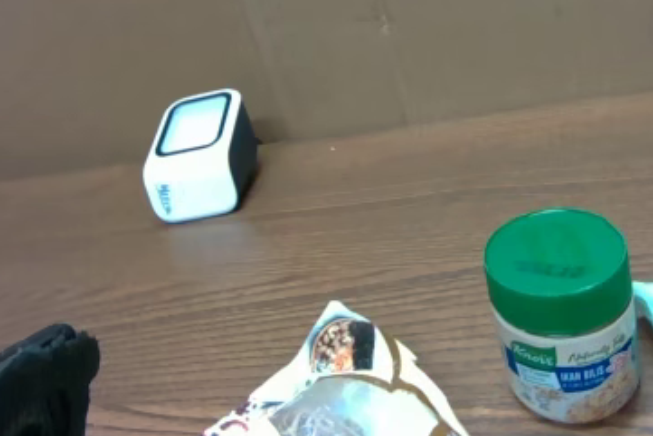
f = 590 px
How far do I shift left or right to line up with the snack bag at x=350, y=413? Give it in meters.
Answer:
0.02 meters left.
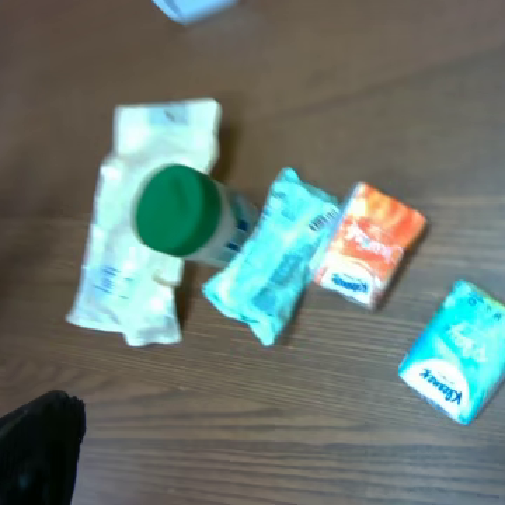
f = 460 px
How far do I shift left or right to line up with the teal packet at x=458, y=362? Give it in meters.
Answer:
0.09 meters right.
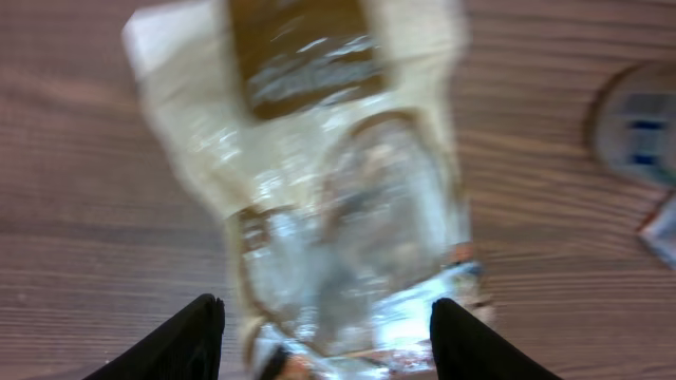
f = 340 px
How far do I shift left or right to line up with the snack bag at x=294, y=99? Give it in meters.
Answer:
0.02 meters left.
